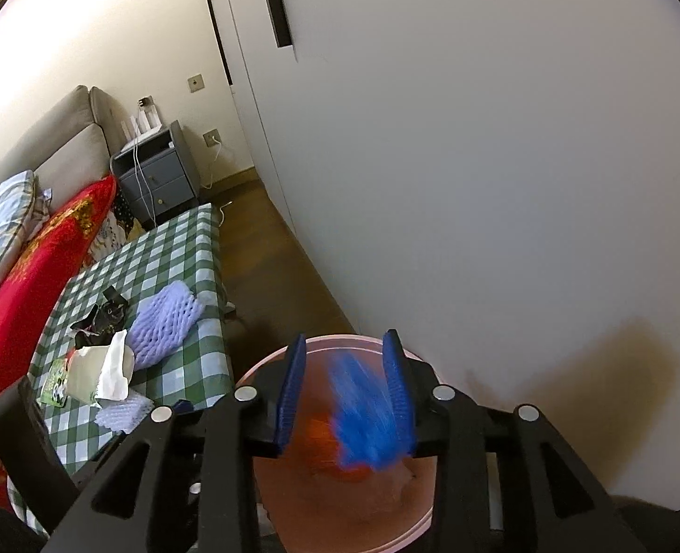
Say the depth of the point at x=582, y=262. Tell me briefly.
The distance between the lens and the point at x=582, y=262 is 8.1 centimetres.

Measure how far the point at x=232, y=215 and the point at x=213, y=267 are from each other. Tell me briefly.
As the crow flies, the point at x=232, y=215 to the point at x=213, y=267 is 95.5 centimetres.

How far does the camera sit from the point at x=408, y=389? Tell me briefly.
The point at x=408, y=389 lies at roughly 7.9 centimetres from the camera.

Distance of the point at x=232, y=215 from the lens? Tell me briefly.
The distance between the lens and the point at x=232, y=215 is 128.9 centimetres.

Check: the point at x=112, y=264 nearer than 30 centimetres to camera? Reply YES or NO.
NO

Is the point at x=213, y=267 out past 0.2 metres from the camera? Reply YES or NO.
YES

